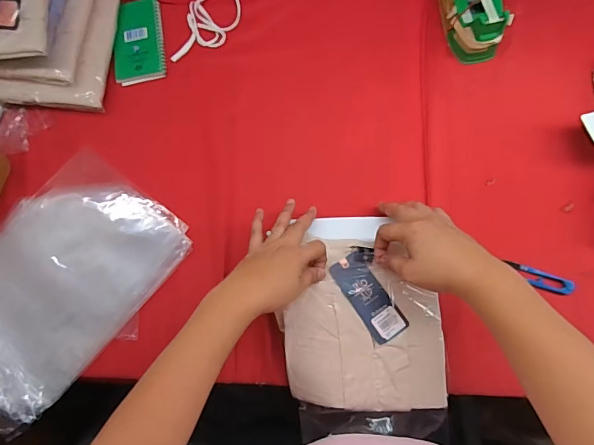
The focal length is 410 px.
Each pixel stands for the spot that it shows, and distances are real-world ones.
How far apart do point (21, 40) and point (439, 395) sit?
755 mm

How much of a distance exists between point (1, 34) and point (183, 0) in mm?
273

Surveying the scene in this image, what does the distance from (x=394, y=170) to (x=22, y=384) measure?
0.629 meters

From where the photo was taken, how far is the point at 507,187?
0.607 meters

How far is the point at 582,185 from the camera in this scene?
0.581 metres

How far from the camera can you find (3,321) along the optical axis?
593mm

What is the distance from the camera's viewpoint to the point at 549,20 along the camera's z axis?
0.646 metres

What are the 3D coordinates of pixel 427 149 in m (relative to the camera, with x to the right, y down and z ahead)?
(0.188, -0.103, 0.621)

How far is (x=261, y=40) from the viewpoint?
68.4cm

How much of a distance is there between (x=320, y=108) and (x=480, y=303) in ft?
1.237

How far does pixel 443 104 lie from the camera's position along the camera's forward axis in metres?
0.633

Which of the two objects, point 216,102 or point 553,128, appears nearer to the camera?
point 553,128

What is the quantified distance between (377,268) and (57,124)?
1.809 ft

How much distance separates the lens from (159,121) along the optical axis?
2.122 feet

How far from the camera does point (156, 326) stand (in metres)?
0.592

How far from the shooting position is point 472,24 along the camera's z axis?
60.5 cm

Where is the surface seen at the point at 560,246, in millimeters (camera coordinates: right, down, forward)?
(363, 36, 592)

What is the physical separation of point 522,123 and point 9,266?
0.781 meters

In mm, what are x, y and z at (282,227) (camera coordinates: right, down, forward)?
(-20, 8, 538)

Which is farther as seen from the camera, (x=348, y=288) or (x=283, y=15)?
(x=283, y=15)

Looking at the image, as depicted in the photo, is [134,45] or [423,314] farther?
[134,45]
